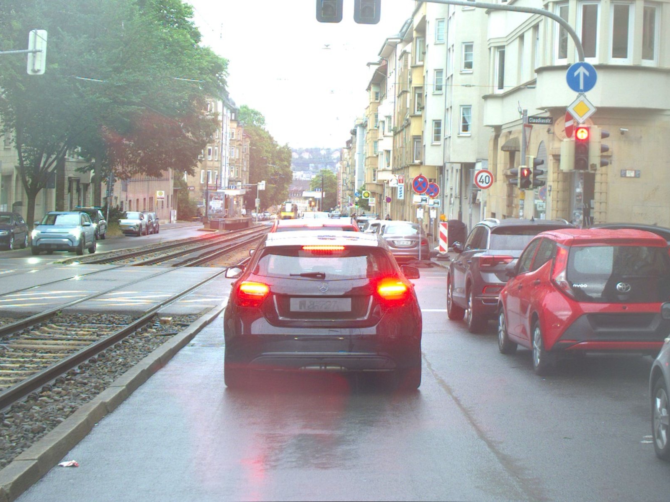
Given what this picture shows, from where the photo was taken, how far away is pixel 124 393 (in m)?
11.9

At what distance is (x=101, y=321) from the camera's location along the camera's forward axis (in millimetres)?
21541

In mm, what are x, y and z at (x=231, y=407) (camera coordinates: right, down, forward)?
(-864, 1293, 11947)

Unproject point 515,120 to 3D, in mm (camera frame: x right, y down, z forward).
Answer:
(6646, -4778, 52729)

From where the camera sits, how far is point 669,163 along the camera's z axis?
1539 inches

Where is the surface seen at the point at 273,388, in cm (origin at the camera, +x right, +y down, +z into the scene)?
(-54, 120, 1257)

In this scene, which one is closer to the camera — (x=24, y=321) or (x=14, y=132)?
(x=24, y=321)

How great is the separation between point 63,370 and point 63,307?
23.7 feet

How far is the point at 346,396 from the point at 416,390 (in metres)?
0.61

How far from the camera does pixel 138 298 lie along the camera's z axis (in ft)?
81.5

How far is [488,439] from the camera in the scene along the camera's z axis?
33.3 ft

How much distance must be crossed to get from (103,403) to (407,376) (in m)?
2.72

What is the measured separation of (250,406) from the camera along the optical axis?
11864mm

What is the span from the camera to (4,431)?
10570mm

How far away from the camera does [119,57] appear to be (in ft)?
198

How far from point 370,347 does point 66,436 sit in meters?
3.44

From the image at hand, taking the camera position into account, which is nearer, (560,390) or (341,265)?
(341,265)

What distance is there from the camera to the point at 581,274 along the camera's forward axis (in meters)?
14.0

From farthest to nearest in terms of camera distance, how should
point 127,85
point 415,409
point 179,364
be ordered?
point 127,85, point 179,364, point 415,409

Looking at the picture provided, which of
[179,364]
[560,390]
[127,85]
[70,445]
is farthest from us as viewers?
[127,85]

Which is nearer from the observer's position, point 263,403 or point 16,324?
point 263,403

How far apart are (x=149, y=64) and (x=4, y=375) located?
52668mm

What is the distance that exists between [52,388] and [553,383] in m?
4.73
